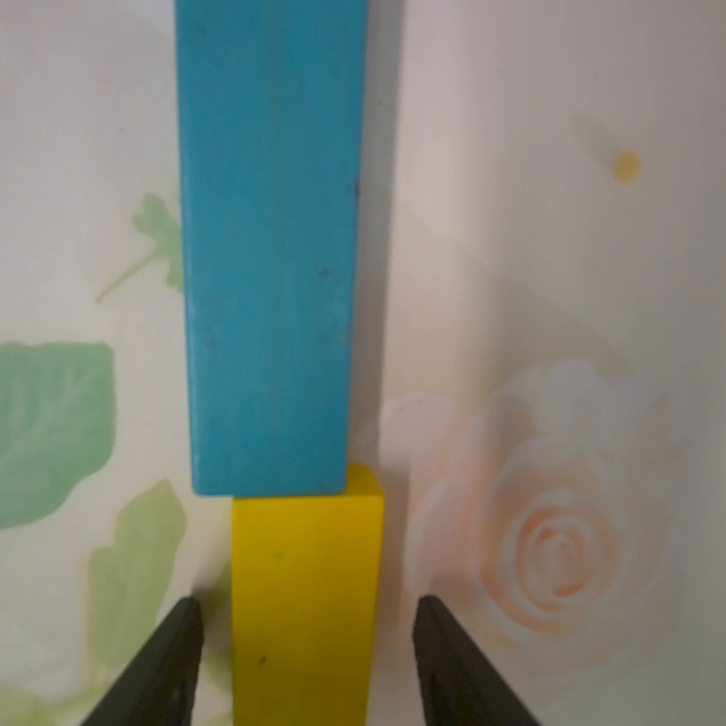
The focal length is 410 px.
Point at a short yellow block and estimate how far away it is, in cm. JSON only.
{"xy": [307, 596], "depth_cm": 8.2}
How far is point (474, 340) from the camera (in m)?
0.091
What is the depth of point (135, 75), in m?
0.074
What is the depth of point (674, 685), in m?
0.119
